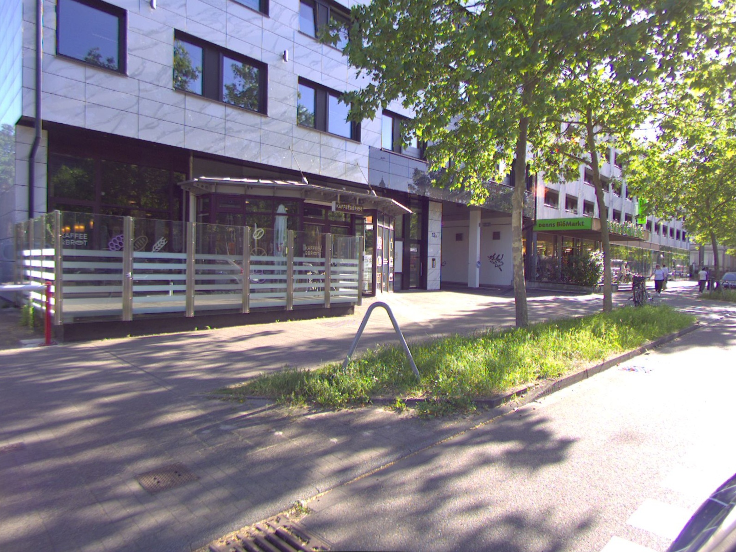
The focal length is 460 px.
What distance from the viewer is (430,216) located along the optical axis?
870 inches

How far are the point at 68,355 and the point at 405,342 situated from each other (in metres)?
5.03

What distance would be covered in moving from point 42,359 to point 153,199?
987 centimetres

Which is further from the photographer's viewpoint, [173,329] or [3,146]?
[3,146]

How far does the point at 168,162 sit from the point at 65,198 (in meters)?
2.92

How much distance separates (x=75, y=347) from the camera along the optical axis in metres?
6.99

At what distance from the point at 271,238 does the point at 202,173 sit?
2940mm

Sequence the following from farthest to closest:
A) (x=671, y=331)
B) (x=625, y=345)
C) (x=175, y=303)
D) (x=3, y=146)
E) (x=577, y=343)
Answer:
(x=3, y=146), (x=671, y=331), (x=175, y=303), (x=625, y=345), (x=577, y=343)

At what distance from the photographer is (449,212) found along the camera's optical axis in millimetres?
31632

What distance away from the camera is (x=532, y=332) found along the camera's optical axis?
7861 mm

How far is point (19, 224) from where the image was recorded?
10.0 metres

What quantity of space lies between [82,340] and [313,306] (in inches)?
201

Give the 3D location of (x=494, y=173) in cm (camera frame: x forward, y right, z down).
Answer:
(1381, 379, -297)

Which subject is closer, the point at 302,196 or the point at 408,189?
the point at 302,196

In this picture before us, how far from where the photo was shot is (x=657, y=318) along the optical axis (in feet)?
35.7

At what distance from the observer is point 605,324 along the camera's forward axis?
29.0 feet

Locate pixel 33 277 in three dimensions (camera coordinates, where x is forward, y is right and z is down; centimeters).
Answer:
(896, -668, 2)

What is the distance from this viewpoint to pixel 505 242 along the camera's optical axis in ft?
94.7

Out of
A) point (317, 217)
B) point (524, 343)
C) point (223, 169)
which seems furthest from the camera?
point (317, 217)

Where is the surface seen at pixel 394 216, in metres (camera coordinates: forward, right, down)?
(21.71, 1.29, -2.71)

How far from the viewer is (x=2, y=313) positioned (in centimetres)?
951

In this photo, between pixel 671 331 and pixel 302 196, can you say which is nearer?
pixel 671 331

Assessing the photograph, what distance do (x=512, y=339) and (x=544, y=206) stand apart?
29680 mm
